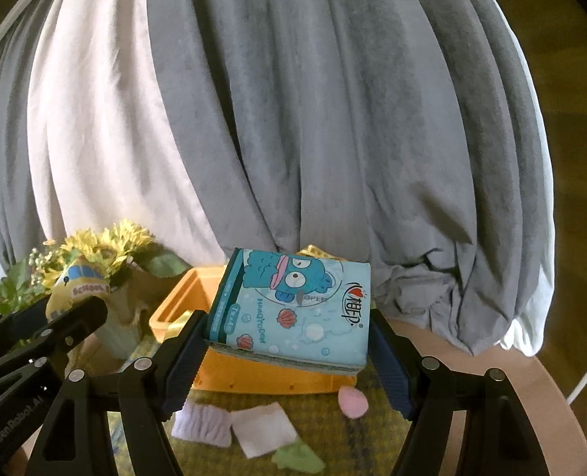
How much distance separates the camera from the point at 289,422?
274 millimetres

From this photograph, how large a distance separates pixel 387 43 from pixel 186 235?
52.9cm

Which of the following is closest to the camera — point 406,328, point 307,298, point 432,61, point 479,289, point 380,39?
point 307,298

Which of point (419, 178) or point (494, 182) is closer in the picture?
point (494, 182)

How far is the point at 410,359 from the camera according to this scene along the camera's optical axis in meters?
0.073

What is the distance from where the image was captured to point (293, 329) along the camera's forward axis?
0.320ft

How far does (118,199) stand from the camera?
45.3 centimetres

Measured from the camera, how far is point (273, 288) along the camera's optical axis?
10.9 centimetres

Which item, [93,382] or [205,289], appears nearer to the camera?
[93,382]

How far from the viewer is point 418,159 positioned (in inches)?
13.52

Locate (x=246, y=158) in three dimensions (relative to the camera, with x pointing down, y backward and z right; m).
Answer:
(-0.136, -0.409, -0.079)

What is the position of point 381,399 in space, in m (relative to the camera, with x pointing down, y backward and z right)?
(0.236, -0.300, 0.131)

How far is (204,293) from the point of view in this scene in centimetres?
46.7

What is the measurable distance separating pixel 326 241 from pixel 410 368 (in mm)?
381

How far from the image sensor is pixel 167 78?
14.69 inches

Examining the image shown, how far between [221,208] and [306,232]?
0.517 feet

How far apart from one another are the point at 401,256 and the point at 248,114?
0.400m

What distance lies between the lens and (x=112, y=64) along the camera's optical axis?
31.9 centimetres

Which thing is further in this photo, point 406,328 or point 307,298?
point 406,328

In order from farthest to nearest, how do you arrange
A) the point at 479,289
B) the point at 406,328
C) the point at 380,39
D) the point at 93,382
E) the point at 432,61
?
the point at 406,328 → the point at 479,289 → the point at 380,39 → the point at 432,61 → the point at 93,382

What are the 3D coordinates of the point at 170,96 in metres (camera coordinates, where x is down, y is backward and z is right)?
(-0.275, -0.389, -0.234)

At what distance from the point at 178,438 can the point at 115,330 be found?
0.242m

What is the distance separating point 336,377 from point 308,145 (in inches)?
14.04
